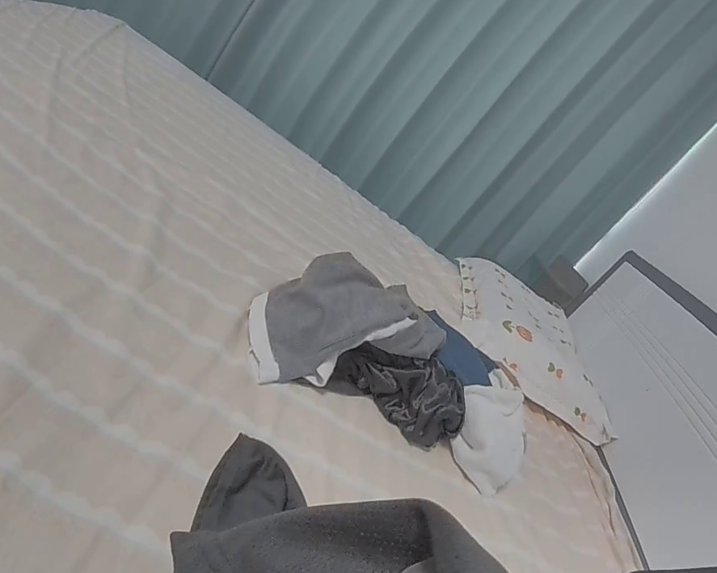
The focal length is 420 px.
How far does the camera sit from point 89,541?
242 mm

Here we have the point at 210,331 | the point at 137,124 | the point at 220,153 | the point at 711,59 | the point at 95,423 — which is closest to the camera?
the point at 95,423

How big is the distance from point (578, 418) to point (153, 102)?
123.9 centimetres

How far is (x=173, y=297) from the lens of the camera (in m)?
0.496

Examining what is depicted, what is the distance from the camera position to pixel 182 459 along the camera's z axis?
1.114 feet

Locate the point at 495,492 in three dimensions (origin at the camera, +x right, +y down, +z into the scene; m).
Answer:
(0.190, 0.294, 0.530)

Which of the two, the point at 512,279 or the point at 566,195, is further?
the point at 566,195

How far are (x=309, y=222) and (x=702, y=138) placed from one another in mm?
1623

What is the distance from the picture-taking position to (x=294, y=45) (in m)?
1.596

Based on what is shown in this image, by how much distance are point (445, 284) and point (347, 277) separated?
0.642 metres

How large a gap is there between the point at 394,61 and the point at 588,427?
144.4cm

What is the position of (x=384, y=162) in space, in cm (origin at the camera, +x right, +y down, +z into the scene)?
(9.3, -49.9, 169.0)

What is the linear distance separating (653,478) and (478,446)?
0.467m

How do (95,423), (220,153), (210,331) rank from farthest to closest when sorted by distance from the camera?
1. (220,153)
2. (210,331)
3. (95,423)

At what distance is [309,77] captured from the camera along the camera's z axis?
1.626 meters

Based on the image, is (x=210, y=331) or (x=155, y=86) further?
(x=155, y=86)

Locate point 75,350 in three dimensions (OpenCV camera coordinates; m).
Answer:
(-0.264, 0.050, 0.360)

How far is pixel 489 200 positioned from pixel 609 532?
1349 mm

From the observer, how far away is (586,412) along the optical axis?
85.7 cm

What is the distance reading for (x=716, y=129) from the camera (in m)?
1.271

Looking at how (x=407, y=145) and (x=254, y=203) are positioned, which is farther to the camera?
(x=407, y=145)

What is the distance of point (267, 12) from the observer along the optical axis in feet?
5.128

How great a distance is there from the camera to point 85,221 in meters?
0.501
